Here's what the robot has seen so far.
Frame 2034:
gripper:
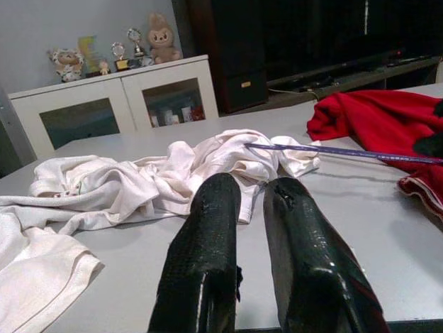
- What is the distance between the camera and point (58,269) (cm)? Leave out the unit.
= 28.9
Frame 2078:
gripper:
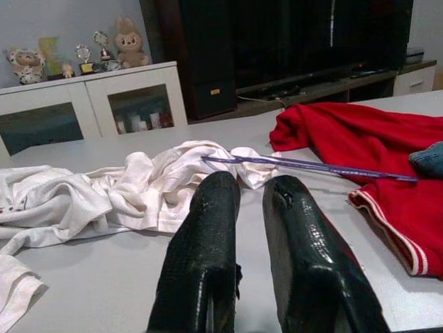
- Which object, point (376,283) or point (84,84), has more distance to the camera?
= point (84,84)
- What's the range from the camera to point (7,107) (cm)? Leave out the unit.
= 100.8
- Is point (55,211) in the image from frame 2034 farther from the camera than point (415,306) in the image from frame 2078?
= Yes
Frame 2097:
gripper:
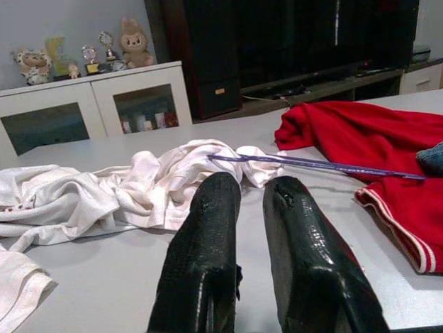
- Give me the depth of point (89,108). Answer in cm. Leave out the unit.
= 114.0
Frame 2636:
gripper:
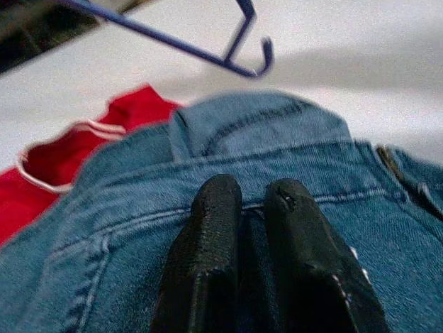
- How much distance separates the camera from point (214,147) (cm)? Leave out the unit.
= 14.1
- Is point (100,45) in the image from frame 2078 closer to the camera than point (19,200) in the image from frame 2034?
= No
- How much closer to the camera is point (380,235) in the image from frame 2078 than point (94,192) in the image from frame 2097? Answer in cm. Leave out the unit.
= 5.7
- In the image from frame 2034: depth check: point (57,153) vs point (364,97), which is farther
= point (57,153)
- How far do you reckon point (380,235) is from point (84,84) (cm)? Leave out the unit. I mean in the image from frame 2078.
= 114.6
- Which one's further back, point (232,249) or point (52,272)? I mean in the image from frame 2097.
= point (52,272)
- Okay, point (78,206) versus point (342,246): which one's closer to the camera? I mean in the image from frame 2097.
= point (342,246)
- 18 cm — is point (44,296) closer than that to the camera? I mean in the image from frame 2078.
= No
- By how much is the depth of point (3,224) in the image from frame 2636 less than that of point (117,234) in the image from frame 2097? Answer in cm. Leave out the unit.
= 12.5
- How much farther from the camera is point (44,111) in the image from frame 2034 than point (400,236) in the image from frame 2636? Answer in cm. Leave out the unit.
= 97.4
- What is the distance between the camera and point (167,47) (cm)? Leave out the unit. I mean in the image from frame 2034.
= 151.3
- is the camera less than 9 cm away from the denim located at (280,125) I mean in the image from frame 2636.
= No
